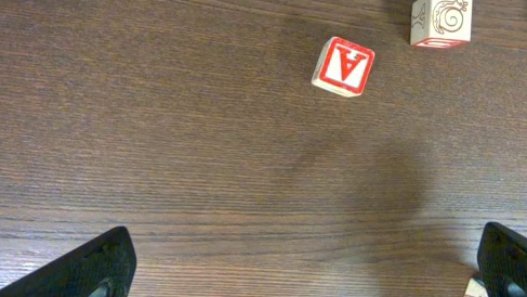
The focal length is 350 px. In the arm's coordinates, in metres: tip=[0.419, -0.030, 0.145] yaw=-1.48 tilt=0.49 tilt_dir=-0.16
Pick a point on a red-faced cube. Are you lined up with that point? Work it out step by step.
Red-faced cube: pixel (345, 63)
Going straight down, the gripper lands at: (278, 170)
Offset right in the picture ≈ 0.041 m
Offset up in the picture ≈ 0.072 m
Picture right, in the arm's axes = (cos(yaw), sin(yaw)) = (cos(-1.48), sin(-1.48)) = (0.091, -0.996)
Picture up, in the arm's axes = (-sin(yaw), cos(yaw)) = (0.996, 0.091)
Move = offset right × picture right + offset up × picture up = 0.041 × (0.091, -0.996) + 0.072 × (0.996, 0.091) = (0.075, -0.034) m
Target = tip + move = (0.419, -0.030) + (0.075, -0.034) = (0.494, -0.064) m
Length of the move = √(0.075² + (-0.034)²) = 0.082 m
Lined up (within 0.02 m)? 0.082 ≥ 0.02, so no
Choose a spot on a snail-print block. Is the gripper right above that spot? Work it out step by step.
Snail-print block: pixel (442, 11)
Going straight down, the gripper lands at: (278, 170)
Offset right in the picture ≈ 0.105 m
Offset up in the picture ≈ 0.108 m
Picture right, in the arm's axes = (cos(yaw), sin(yaw)) = (cos(-1.48), sin(-1.48)) = (0.091, -0.996)
Picture up, in the arm's axes = (-sin(yaw), cos(yaw)) = (0.996, 0.091)
Move = offset right × picture right + offset up × picture up = 0.105 × (0.091, -0.996) + 0.108 × (0.996, 0.091) = (0.117, -0.095) m
Target = tip + move = (0.419, -0.030) + (0.117, -0.095) = (0.536, -0.125) m
Length of the move = √(0.117² + (-0.095)²) = 0.151 m
Lined up (within 0.02 m)? 0.151 ≥ 0.02, so no
